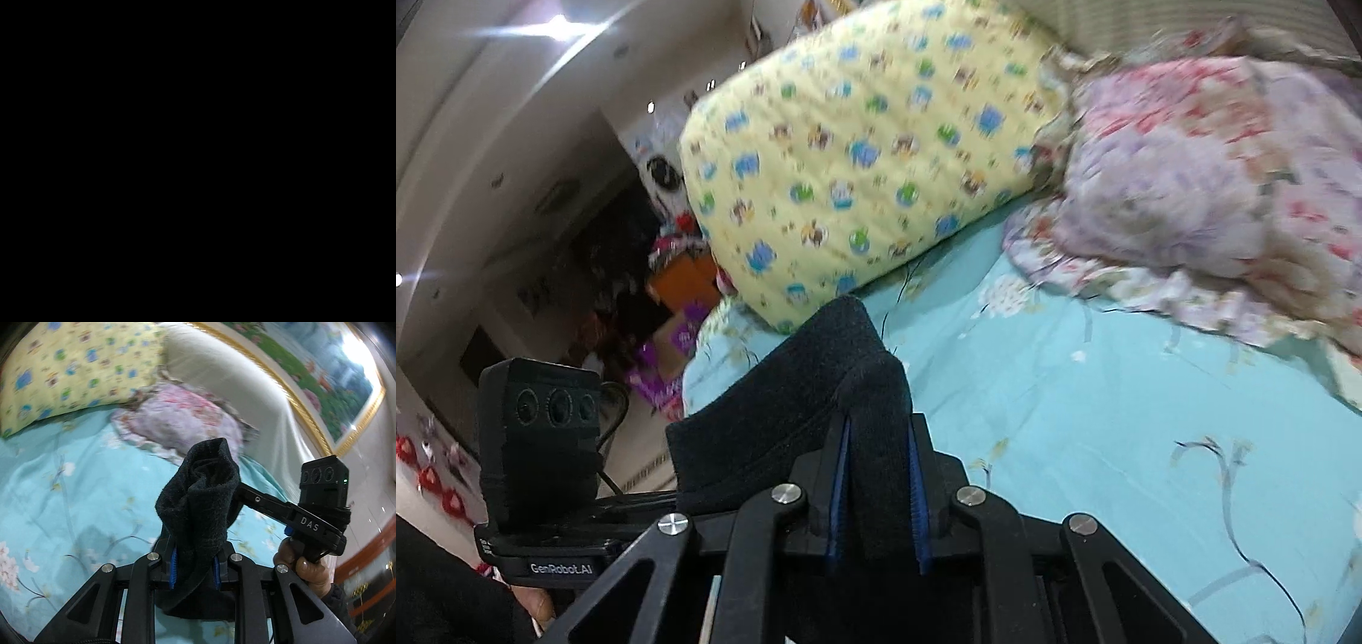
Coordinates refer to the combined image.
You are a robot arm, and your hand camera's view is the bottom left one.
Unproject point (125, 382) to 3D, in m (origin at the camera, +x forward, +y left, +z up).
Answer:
(0.304, 0.184, 0.283)

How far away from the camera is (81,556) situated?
15.6 cm

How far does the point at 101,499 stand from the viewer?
232mm

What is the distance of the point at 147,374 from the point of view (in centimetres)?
36.4

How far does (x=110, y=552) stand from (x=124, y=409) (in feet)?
1.254

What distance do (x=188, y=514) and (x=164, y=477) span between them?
0.291 meters

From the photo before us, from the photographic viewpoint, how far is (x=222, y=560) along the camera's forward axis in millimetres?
80

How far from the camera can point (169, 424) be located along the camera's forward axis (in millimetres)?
396

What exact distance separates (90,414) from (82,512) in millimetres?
265

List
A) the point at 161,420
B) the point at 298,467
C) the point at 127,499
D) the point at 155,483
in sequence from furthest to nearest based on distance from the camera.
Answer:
the point at 298,467 > the point at 161,420 > the point at 155,483 > the point at 127,499

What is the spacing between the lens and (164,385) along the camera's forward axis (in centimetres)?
40.4

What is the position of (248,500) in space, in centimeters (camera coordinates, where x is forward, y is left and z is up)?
(14.2, -5.2, -1.2)

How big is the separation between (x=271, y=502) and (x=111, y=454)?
12.47 inches

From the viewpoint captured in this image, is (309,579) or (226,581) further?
(309,579)

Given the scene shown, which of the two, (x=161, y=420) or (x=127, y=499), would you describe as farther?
(x=161, y=420)

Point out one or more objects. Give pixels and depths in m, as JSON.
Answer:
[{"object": "black pants", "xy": [198, 505], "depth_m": 0.080}, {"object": "bed", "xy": [74, 495], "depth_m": 0.197}]

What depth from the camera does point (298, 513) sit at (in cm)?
10.8

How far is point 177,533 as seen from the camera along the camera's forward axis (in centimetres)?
8.8
